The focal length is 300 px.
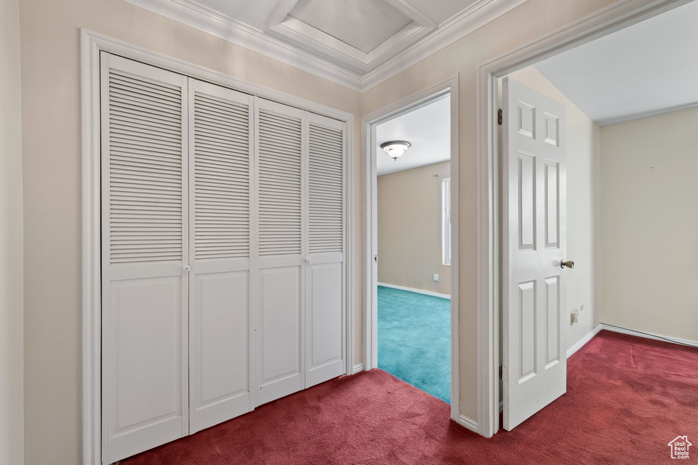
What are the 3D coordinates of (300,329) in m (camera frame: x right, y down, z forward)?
(-0.36, 0.73, 2.27)

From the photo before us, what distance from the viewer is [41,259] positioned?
1.40 meters

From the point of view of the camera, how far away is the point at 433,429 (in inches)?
72.1

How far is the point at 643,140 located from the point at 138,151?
15.6ft

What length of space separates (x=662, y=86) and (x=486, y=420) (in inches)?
126

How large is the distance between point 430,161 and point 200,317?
15.9 feet

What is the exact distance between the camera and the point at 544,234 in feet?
6.86

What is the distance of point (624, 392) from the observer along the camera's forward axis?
2.25 meters

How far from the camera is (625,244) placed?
11.5 feet

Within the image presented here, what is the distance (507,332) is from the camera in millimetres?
1806

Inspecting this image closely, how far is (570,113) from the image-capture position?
2971 millimetres

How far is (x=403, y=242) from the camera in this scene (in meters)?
6.47

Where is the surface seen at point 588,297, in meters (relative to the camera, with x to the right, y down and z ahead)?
(2.67, 0.73, 3.40)

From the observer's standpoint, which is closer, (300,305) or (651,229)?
(300,305)

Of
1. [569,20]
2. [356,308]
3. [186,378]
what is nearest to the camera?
[569,20]

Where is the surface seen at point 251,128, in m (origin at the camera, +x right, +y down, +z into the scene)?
(-0.65, -0.69, 2.02)

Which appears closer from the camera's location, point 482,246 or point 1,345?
point 1,345

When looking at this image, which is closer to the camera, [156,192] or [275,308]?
[156,192]

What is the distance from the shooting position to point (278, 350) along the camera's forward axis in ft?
7.07

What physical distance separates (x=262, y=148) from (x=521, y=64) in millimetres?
1626

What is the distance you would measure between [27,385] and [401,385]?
217cm

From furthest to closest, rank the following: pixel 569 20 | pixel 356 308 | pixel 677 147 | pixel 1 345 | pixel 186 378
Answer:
pixel 677 147
pixel 356 308
pixel 186 378
pixel 569 20
pixel 1 345

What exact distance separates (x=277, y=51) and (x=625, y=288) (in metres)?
4.37
